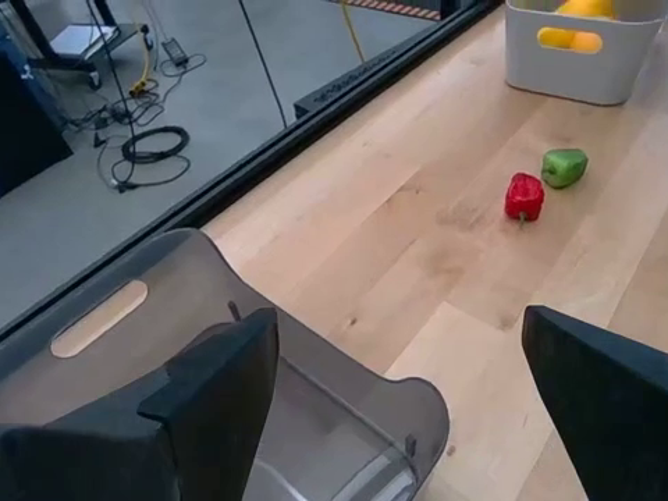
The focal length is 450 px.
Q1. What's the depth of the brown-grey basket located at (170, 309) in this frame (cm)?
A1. 30.0 cm

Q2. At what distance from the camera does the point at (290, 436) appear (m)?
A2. 0.256 m

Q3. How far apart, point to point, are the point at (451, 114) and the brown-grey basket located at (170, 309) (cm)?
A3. 33.0 cm

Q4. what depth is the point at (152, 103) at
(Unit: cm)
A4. 247.8 cm

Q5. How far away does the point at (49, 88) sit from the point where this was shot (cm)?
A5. 247.3 cm

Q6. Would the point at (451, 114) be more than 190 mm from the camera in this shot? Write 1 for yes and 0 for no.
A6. 1

